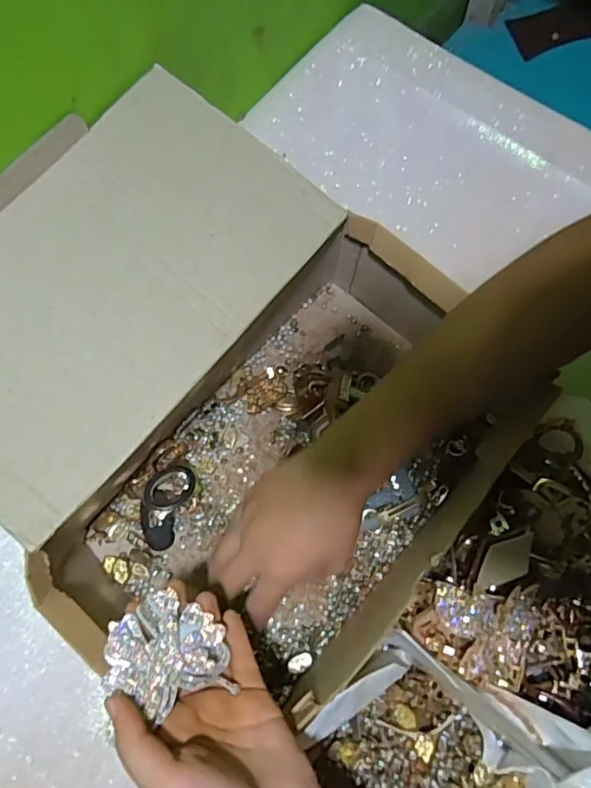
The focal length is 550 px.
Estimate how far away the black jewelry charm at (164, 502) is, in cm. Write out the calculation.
Opposite edges: (183, 464), (149, 548)
Physical span ≈ 7.5 cm
Span in the image = √((183 − 149)² + (548 − 464)²) = 91 px
Depth = focal length × physical span ÷ span in the image = 550 × 7.5 ÷ 91 = 45.3 cm
